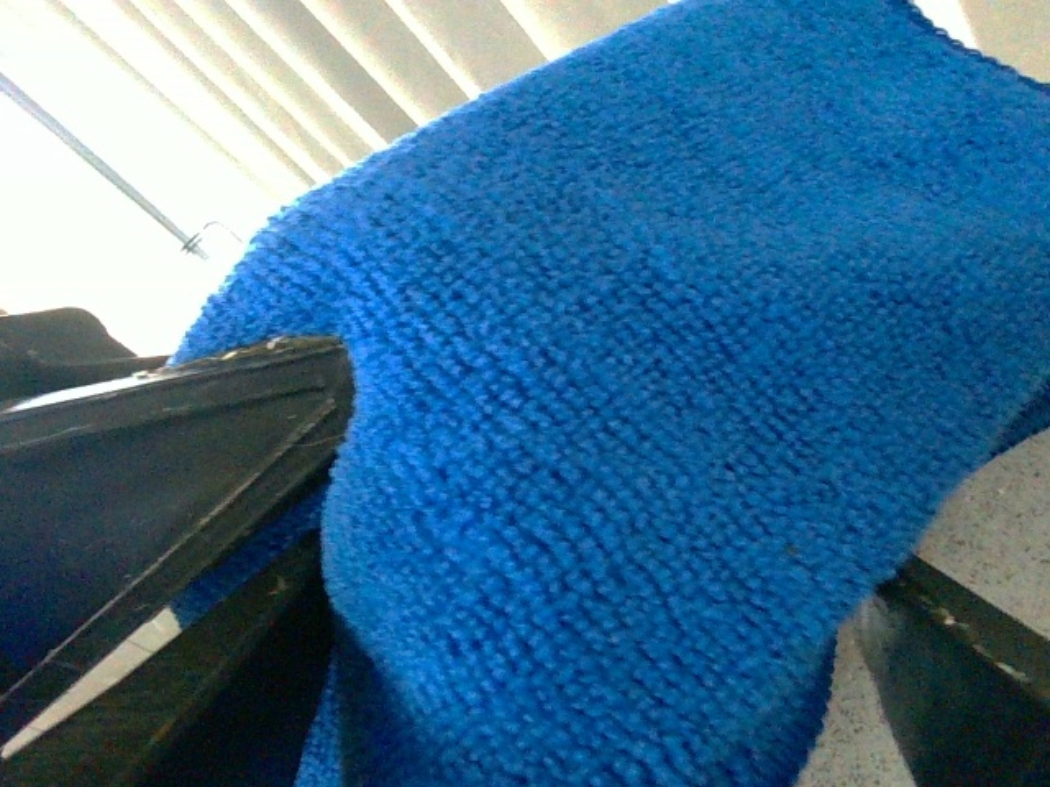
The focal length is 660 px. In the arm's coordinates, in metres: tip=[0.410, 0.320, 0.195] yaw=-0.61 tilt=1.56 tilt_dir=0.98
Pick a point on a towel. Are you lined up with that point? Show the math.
Towel: pixel (686, 310)
Going straight down, the gripper lands at: (576, 548)
Offset right in the image ≈ 0.035 m
Offset up in the image ≈ -0.007 m (measured in the arm's xy plane; from this camera angle, the point appears above the landing spot)
Image right, in the arm's axes = (cos(yaw), sin(yaw)) = (cos(-0.61), sin(-0.61)) = (0.820, -0.573)
Image up, in the arm's axes = (-sin(yaw), cos(yaw)) = (0.573, 0.820)
Move = offset right * image right + offset up * image up = 0.035 * (0.820, -0.573) + (-0.007) * (0.573, 0.820) = (0.025, -0.026) m
New position = tip + move = (0.410, 0.320) + (0.025, -0.026) = (0.435, 0.294) m
Length of the move = sqrt(0.025^2 + (-0.026)^2) = 0.036 m
Lined up (within 0.02 m)? 0.036 >= 0.02, so no
